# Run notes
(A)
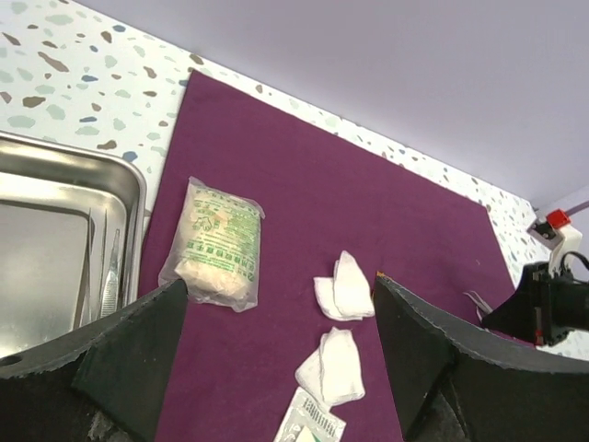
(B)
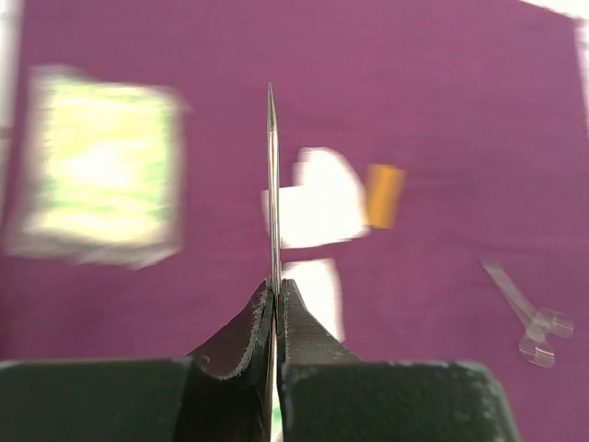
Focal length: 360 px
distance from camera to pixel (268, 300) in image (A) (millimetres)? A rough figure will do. 357 mm
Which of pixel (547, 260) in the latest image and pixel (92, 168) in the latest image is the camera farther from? Pixel (547, 260) in the latest image
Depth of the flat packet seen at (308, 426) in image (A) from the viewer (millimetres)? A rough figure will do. 313 mm
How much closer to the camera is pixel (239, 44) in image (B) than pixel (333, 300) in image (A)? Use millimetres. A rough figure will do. 104 mm
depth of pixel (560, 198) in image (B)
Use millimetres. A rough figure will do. 403 mm
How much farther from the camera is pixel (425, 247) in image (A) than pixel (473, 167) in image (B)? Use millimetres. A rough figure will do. 179 mm
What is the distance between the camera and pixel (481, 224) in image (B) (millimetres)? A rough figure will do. 357 mm
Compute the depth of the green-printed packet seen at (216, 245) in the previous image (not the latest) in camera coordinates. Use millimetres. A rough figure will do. 327 mm
